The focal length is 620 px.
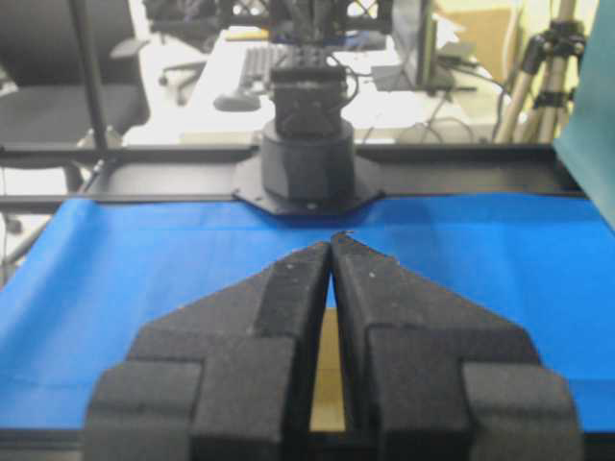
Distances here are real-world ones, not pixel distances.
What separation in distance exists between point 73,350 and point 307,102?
369 mm

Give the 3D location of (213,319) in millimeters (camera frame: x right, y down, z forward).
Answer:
(-14, 12, 96)

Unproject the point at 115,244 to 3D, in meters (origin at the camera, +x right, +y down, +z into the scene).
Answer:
(-0.217, 0.006, 0.723)

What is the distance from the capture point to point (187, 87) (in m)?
3.642

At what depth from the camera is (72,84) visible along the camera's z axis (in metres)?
2.238

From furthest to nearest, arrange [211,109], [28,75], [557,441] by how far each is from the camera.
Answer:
[28,75] > [211,109] > [557,441]

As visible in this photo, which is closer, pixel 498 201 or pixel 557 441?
pixel 557 441

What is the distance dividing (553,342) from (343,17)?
1.334 feet

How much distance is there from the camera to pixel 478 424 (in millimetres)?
78

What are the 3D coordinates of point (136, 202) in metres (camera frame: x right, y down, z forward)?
(-0.216, -0.048, 0.811)

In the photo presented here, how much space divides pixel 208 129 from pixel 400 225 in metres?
0.668

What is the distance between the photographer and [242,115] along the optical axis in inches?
53.55

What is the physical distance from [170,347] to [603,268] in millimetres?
668

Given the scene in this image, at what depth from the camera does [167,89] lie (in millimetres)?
3621

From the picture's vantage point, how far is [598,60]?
28.97 inches

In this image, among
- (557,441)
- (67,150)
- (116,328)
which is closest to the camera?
(557,441)

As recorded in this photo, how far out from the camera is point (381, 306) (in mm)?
103

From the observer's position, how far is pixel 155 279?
66.2cm

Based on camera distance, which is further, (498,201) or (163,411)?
(498,201)

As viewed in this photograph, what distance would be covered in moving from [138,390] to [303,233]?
2.178 feet

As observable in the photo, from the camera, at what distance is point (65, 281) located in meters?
0.658

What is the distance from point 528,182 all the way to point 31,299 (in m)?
0.646
